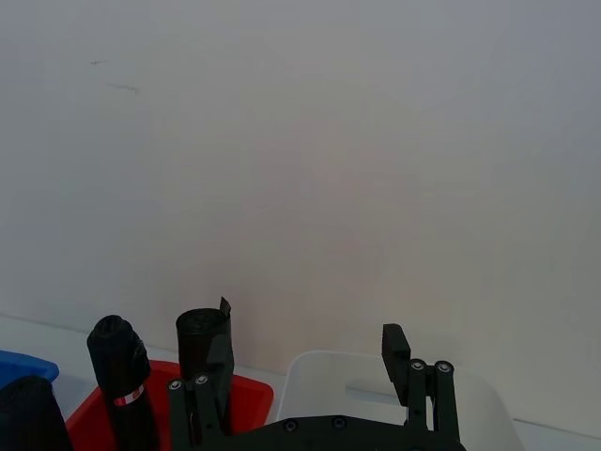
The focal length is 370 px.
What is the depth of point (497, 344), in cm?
41.5
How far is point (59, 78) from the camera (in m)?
0.40
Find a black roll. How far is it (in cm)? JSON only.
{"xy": [117, 351], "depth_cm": 31.9}
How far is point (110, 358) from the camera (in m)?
0.32
